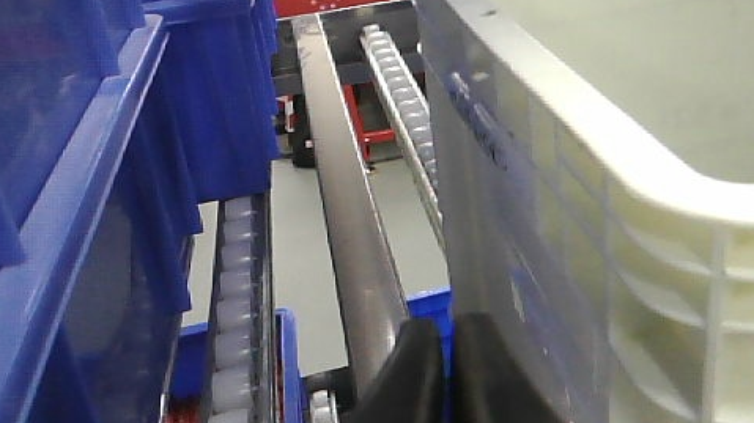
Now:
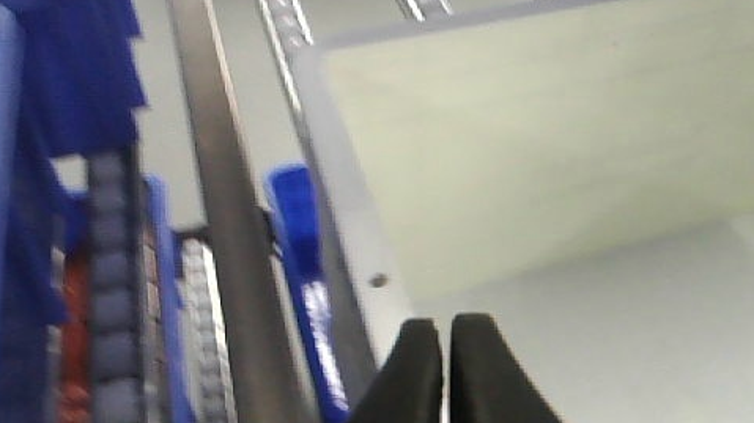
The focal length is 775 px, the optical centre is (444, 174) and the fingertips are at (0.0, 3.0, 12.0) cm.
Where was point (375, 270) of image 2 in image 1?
[485, 10]
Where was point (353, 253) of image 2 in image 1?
[462, 9]
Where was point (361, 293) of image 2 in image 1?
[475, 26]
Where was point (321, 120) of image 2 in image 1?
out of view
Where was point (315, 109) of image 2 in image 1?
out of view
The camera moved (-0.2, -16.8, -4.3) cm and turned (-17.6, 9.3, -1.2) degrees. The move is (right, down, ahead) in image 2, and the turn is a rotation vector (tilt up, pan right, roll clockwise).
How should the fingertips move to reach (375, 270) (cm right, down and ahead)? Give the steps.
Match in image 1: (485, 10)
Lens distortion: small
Without the rotation = (485, 10) rotated by (17.6, -9.3, 1.2) degrees = (362, -268)
Disparity in y = -268 - 270 = -538 px
Pixels from centre = -268 - 174 = -442 px
Depth = (focal length * move down - pixels from centre * move ahead) / disparity = (775 * (-16.8) - (-442) * (-4.3)) / (-538) = (-13020 - 1900.6) / (-538) = -14920.6 / (-538) = 27.7 cm
Right of the camera = (x - centre x) * depth / focal length = (375 - 444) * 27.7 / 775 = -2.5 cm
Down from the camera = (y - centre y) * depth / focal length = (270 - 174) * 27.7 / 775 = 3.4 cm
From the fingertips = (right, down, depth) - fingertips = (-2.5, 3.4, 27.7) - (0.0, 3.0, 12.0) = (-2.5, 0.4, 15.7) cm
Between the fingers? no
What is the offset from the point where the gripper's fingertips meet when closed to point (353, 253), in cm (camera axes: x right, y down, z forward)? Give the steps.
Match in image 1: (462, 9)
Lens distortion: small
Without the rotation = (462, 9) rotated by (17.6, -9.3, 1.2) degrees = (335, -271)
Disparity in y = -271 - 253 = -524 px
Pixels from centre = -271 - 174 = -445 px
Depth = (focal length * move down - pixels from centre * move ahead) / disparity = (775 * (-16.8) - (-445) * (-4.3)) / (-524) = (-13020 - 1913.5) / (-524) = -14933.5 / (-524) = 28.5 cm
Right of the camera = (x - centre x) * depth / focal length = (353 - 444) * 28.5 / 775 = -3.3 cm
Down from the camera = (y - centre y) * depth / focal length = (253 - 174) * 28.5 / 775 = 2.9 cm
From the fingertips = (right, down, depth) - fingertips = (-3.3, 2.9, 28.5) - (0.0, 3.0, 12.0) = (-3.3, -0.1, 16.5) cm
Between the fingers? no
